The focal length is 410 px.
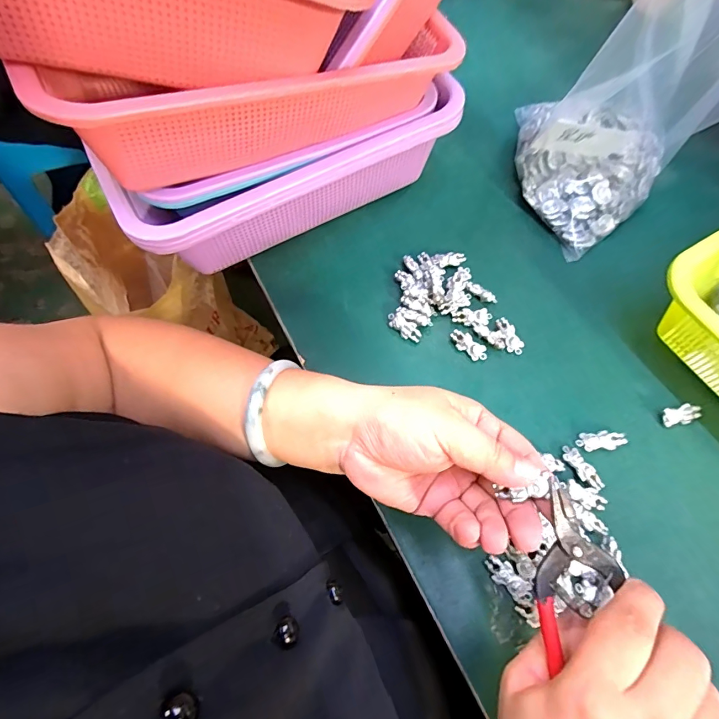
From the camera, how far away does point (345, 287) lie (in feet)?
1.246

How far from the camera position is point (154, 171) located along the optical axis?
29.6 centimetres

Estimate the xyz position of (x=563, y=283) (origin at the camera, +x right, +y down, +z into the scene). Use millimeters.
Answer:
(186, -69, 379)

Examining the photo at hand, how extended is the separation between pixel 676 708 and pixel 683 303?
0.248 m

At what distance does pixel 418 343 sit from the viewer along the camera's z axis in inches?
13.92

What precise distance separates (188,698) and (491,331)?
12.04 inches

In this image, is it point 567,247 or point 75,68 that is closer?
point 75,68

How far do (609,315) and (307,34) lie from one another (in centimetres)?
31.4

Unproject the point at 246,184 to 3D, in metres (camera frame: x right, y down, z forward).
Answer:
(-0.087, -0.134, 0.319)

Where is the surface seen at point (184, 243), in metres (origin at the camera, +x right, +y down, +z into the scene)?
(-0.130, -0.085, 0.307)

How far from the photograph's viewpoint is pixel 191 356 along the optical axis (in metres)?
0.271

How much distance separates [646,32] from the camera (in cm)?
30.0

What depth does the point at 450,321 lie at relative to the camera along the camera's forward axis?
0.360 m

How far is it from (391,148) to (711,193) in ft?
1.151

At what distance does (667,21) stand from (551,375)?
0.265 meters

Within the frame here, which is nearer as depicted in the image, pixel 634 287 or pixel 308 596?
pixel 308 596

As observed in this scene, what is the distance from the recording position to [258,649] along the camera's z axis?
0.507ft

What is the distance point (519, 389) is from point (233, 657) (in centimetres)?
26.9

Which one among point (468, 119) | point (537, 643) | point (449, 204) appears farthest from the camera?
point (468, 119)

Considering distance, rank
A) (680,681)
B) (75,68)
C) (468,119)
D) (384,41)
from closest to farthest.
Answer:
(680,681)
(75,68)
(384,41)
(468,119)

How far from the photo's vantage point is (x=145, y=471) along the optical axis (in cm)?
18.2

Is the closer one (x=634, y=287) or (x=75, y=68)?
(x=75, y=68)

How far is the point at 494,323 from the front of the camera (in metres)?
0.354
